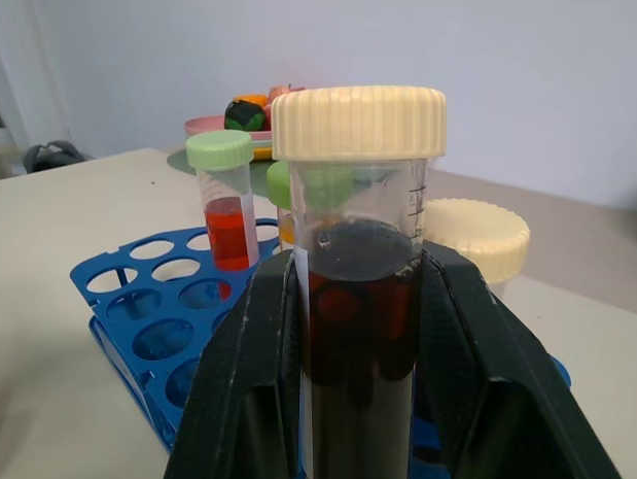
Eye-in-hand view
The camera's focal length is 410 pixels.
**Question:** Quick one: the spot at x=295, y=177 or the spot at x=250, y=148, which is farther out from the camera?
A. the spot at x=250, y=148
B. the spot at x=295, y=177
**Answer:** A. the spot at x=250, y=148

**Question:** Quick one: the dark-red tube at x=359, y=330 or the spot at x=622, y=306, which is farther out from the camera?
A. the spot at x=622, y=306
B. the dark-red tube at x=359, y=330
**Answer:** A. the spot at x=622, y=306

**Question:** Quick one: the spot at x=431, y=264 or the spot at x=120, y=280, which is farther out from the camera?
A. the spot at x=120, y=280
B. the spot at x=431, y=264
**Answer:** A. the spot at x=120, y=280

